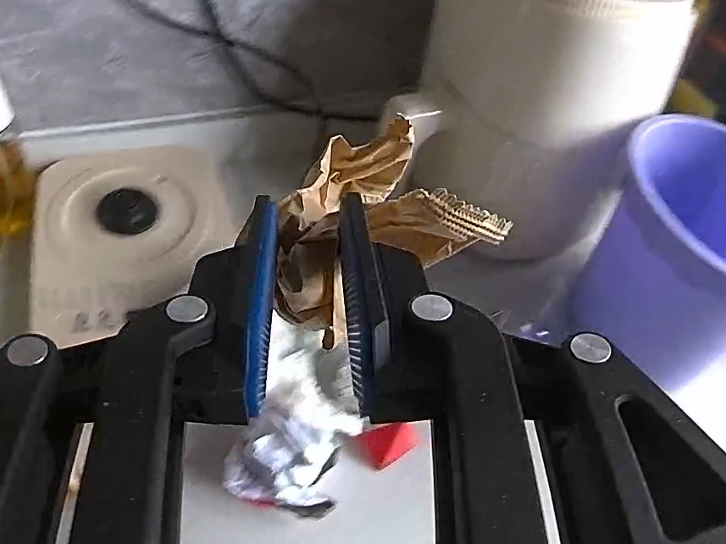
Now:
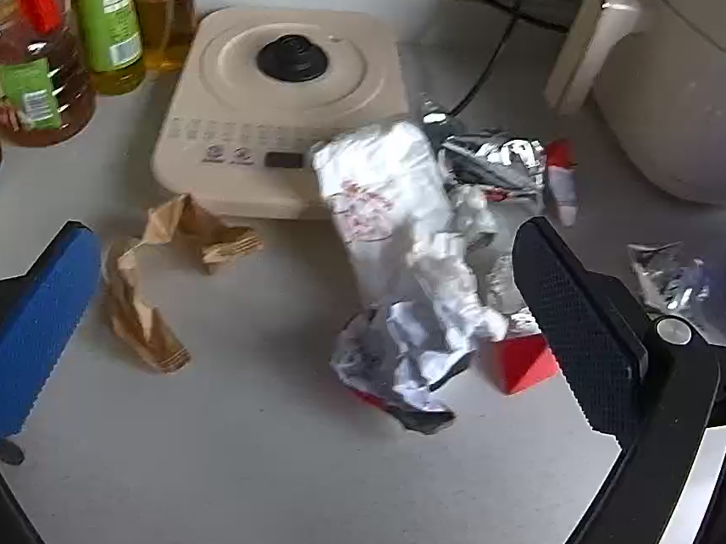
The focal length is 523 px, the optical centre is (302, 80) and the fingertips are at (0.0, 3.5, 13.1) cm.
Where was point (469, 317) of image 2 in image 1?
[324, 427]
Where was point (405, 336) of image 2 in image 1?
[275, 459]
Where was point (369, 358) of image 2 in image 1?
[253, 475]
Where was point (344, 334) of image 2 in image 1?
[228, 459]
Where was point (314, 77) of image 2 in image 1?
[150, 226]
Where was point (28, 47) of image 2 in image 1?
out of view
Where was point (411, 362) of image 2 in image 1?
[286, 474]
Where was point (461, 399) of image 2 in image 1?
[338, 486]
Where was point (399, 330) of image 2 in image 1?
[268, 455]
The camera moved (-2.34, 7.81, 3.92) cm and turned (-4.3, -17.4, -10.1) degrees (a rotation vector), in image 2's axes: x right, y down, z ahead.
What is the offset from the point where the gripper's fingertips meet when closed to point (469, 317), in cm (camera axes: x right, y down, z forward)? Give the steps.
Same point in image 1: (324, 427)
Lens distortion: too large to triangulate
Depth by eye ≈ 22.7 cm
Right of the camera ≈ 8.2 cm
Down from the camera ≈ 11.6 cm
From the fingertips = (right, down, depth) − fingertips = (8.2, 11.6, 22.7) − (0.0, 3.5, 13.1) = (8.2, 8.1, 9.6) cm
Between the fingers? no
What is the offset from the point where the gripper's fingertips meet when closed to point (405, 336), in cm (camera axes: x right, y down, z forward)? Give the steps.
Same point in image 1: (275, 459)
Lens distortion: too large to triangulate
Depth by eye ≈ 21.0 cm
Right of the camera ≈ 4.6 cm
Down from the camera ≈ 11.4 cm
From the fingertips = (right, down, depth) − fingertips = (4.6, 11.4, 21.0) − (0.0, 3.5, 13.1) = (4.6, 7.9, 7.9) cm
Between the fingers? no
